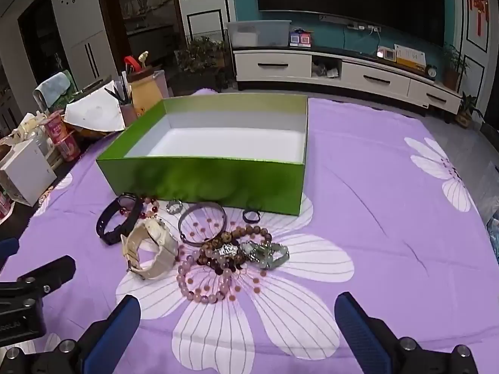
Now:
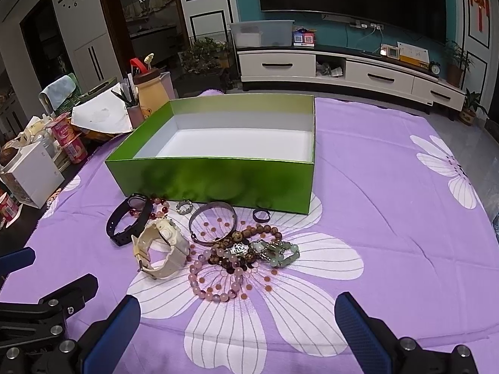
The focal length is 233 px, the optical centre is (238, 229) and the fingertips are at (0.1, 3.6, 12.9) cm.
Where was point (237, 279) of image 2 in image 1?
[225, 281]
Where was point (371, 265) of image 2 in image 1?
[362, 267]
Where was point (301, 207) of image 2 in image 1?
[291, 209]
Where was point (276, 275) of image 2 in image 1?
[265, 277]
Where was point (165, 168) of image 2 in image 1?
[156, 167]
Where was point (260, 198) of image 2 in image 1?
[251, 199]
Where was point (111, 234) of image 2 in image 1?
[101, 233]
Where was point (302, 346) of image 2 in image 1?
[291, 349]
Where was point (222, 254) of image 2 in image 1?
[211, 254]
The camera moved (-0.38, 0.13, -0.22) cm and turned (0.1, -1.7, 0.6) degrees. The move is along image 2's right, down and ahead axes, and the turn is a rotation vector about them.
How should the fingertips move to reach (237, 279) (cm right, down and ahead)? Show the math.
In image 1: (225, 281)
Lens distortion: small
Corrected for the turn = (225, 281) rotated by (-0.1, 1.7, -0.6) degrees = (232, 281)
Shift in x = 232 - 237 = -5 px, too small to triangulate
Depth ≈ 22.0 cm
Right of the camera = (x - centre x) * depth / focal length = (237 - 238) * 22.0 / 233 = -0.1 cm
Down from the camera = (y - centre y) * depth / focal length = (279 - 229) * 22.0 / 233 = 4.7 cm
Offset = (right, down, depth) - fingertips = (-0.1, 4.7, 22.0) - (0.1, 3.6, 12.9) = (-0.2, 1.1, 9.1) cm
Between the fingers? no
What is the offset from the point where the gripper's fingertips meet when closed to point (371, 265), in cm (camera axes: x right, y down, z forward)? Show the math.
In image 1: (362, 267)
Lens distortion: too large to triangulate
Depth ≈ 21.4 cm
Right of the camera ≈ 14.0 cm
Down from the camera ≈ 3.7 cm
Offset = (right, down, depth) - fingertips = (14.0, 3.7, 21.4) - (0.1, 3.6, 12.9) = (13.9, 0.1, 8.5) cm
Between the fingers? no
